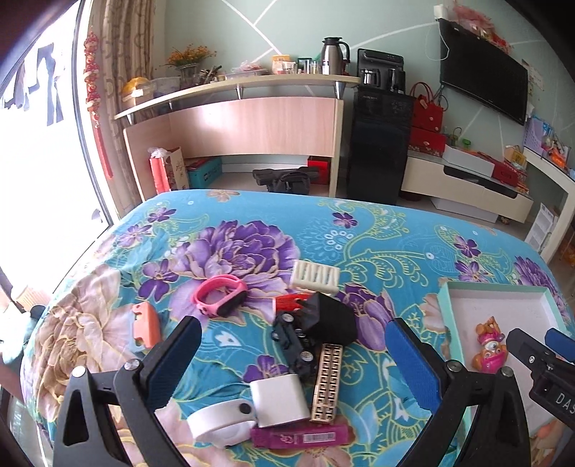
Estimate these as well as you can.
The 3D distance between the black block at <329, 322> and the gold strip at <326, 383> comes to 57 millimetres.
Seen from the camera, of the black toy car at <293, 345> and the magenta packet at <300, 435> the further one is the black toy car.
Measured in 3D, the distance from the white box at <279, 399> to the low TV stand at <464, 187> is 1563 millimetres.
Looking at the white box at <279, 399> and the tray at <446, 309>, the one further back is the tray.
In this image, the depth of the cream ribbed block at <315, 277> is roughly 228 millimetres.
